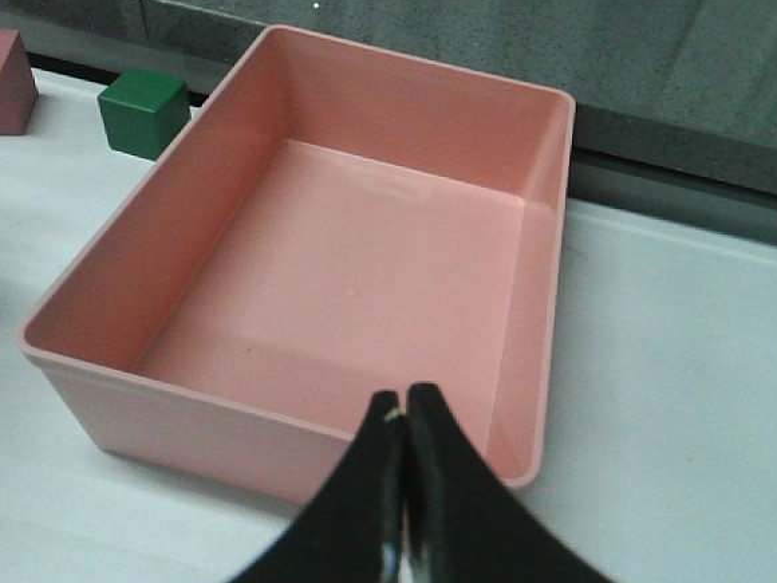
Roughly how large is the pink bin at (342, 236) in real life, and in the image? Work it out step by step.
Actual size ≈ 23.7 cm
Opposite edges: (110, 221), (552, 325)
Size in pixels = √((552 − 110)² + (325 − 221)²) = 454 px
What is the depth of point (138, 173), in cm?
51.1
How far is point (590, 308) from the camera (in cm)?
47.4
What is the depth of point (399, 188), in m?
0.536
